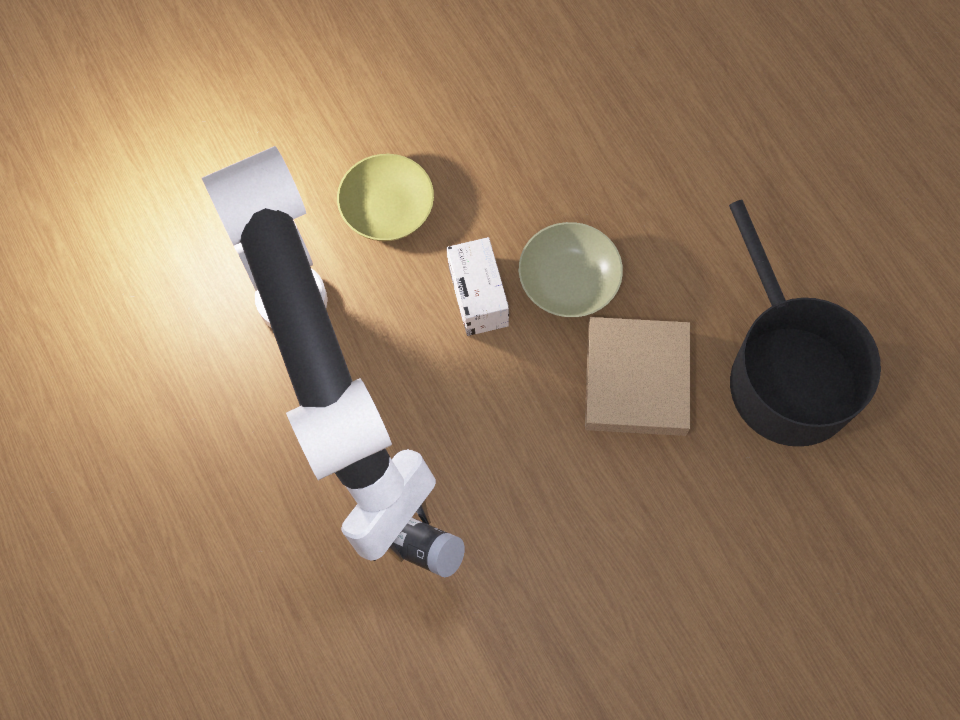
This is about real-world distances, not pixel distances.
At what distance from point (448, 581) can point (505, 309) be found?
41.5 cm

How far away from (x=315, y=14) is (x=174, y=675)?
1132 millimetres

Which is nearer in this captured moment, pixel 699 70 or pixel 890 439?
pixel 890 439

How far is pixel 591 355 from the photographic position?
5.936 feet

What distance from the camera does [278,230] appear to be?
1.322 meters

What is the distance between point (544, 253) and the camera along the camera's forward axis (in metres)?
1.897

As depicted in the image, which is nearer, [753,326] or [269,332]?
[753,326]

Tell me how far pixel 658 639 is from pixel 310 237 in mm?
833

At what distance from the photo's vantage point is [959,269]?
189.4 centimetres

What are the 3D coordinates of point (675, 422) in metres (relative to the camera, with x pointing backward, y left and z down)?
(-1.772, -0.292, 0.093)

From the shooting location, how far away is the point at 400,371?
6.057ft

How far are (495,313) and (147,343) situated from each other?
0.553m

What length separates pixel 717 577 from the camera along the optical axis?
1732 millimetres

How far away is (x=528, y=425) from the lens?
181.4cm

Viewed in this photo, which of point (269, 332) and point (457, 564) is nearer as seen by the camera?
point (457, 564)

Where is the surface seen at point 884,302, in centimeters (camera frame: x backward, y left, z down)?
(-187.6, -64.1, -9.1)

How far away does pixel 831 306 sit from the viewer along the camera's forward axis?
1.758m
